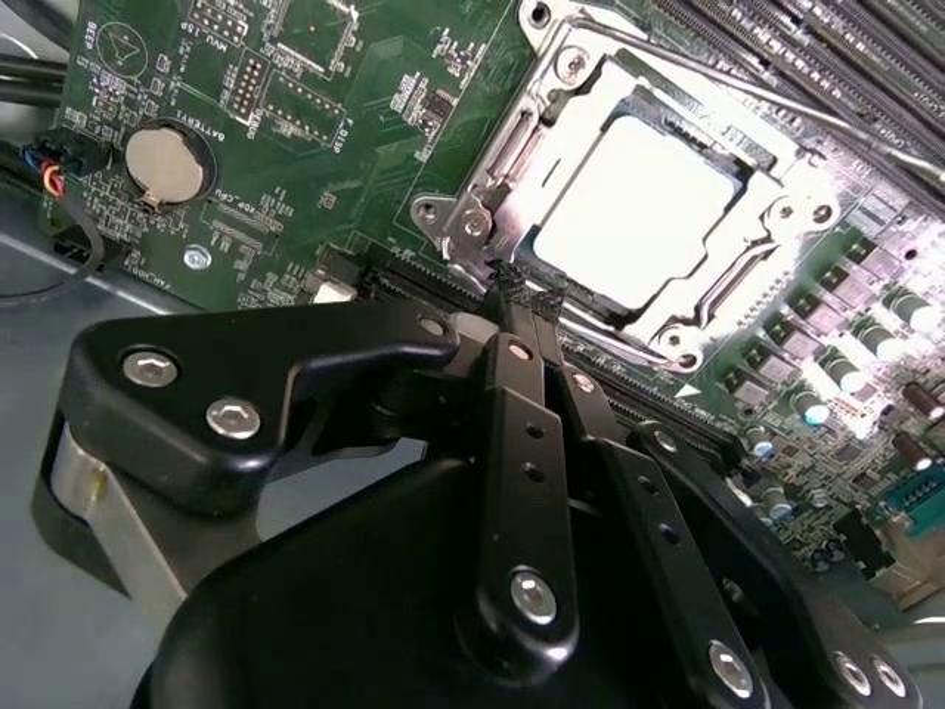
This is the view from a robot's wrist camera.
Imagine someone sliding the round coin battery over to the socket. Right or left, in the image?
[1] left
[2] right
Answer: [2]
Is the width of the round coin battery smaller than 0.04 meters?
[1] Yes
[2] No
Answer: [1]
To put the socket where the chip is, should it go right or left in the photo?
[1] left
[2] right
Answer: [1]
From the camera's view, to reach the thin metal lever, which way must the round coin battery travel horizontally?
[1] left
[2] right
Answer: [2]
